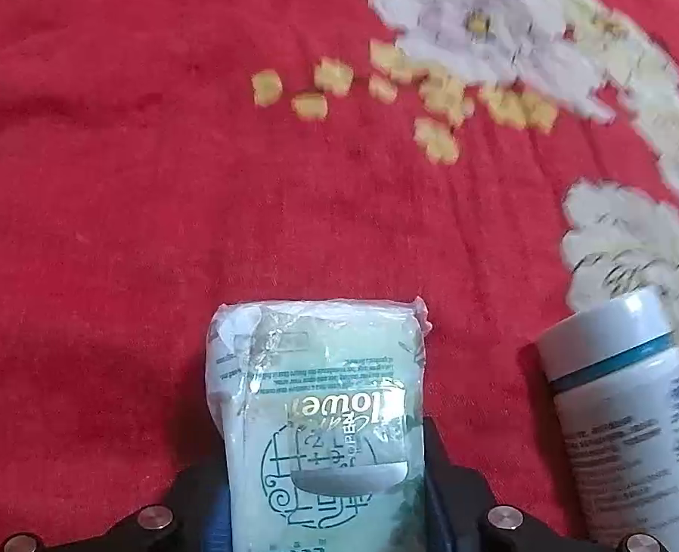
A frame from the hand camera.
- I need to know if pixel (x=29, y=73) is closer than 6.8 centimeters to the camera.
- no
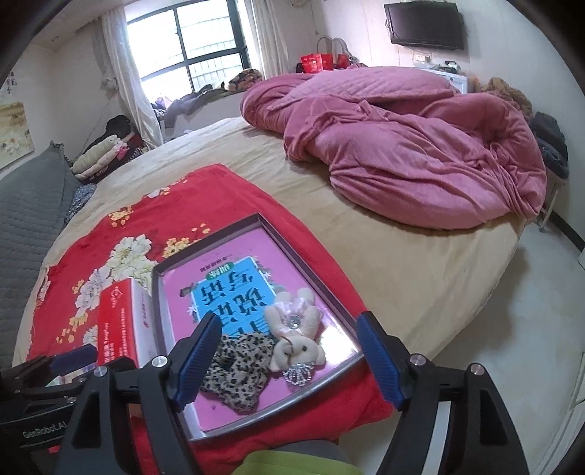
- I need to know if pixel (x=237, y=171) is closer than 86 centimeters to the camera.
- yes
